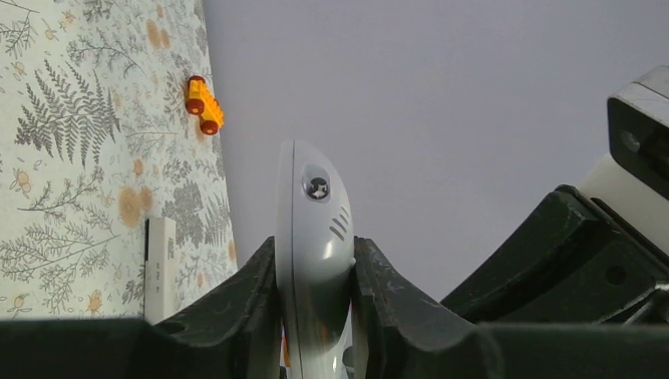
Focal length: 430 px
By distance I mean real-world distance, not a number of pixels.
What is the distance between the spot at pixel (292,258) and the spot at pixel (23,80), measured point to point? around 35.4 centimetres
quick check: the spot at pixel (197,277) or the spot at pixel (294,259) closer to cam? the spot at pixel (294,259)
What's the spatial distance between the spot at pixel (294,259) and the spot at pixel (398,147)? around 76.7 centimetres
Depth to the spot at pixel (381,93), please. around 85.1 centimetres
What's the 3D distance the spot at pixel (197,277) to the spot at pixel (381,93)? around 48.4 centimetres
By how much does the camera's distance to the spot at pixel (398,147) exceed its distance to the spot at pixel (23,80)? around 51.1 centimetres
